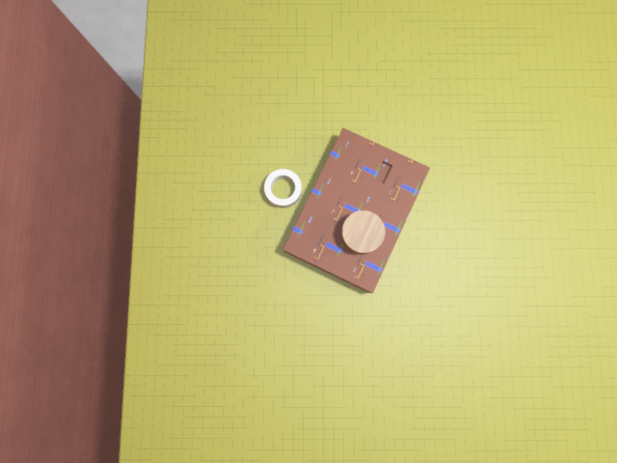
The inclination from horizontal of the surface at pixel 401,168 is 0°.
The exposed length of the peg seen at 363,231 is 2.5 centimetres.
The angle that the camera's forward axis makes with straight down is 8°.
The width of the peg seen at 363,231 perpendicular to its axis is 5.0 centimetres.
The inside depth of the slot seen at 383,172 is 0.6 centimetres.
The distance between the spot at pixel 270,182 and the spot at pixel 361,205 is 11.9 centimetres.
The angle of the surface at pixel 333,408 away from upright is 90°.
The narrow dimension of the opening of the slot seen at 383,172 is 1.3 centimetres.
